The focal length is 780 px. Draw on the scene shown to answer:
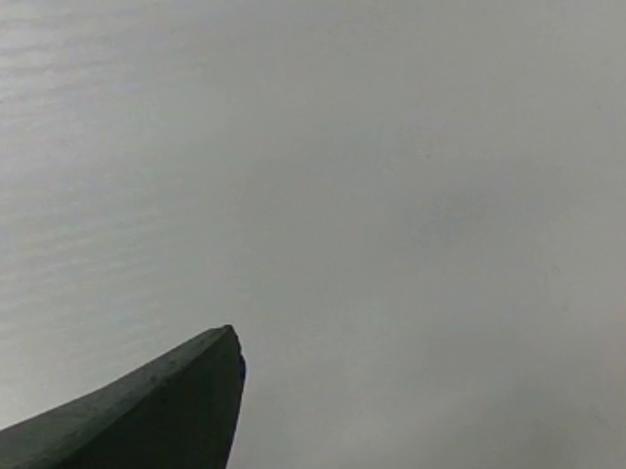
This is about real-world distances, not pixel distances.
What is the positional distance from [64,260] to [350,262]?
0.071 m

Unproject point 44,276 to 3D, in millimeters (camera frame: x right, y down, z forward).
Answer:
(-63, 10, 204)

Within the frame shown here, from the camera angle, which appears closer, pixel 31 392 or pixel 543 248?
pixel 31 392

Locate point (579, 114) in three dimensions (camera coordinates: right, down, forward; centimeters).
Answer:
(8.3, -3.8, 23.3)

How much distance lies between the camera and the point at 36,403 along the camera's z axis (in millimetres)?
202

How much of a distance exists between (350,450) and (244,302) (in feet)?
0.164

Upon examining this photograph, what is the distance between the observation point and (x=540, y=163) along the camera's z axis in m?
0.230

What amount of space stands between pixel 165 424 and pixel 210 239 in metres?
0.098

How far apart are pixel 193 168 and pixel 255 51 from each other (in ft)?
0.116

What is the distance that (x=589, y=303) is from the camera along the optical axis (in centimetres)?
23.0

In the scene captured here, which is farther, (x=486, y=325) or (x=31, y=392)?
(x=486, y=325)

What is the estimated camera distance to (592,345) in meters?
0.230

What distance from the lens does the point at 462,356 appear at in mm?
222

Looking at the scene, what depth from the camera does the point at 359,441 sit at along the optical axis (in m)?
0.215

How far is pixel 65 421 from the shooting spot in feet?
0.340

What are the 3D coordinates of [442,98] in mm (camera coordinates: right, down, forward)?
(38, -40, 225)

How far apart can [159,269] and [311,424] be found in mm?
57

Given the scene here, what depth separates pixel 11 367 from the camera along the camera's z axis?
20.2cm

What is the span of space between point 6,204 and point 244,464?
8.6 centimetres

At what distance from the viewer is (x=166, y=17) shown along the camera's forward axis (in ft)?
0.696
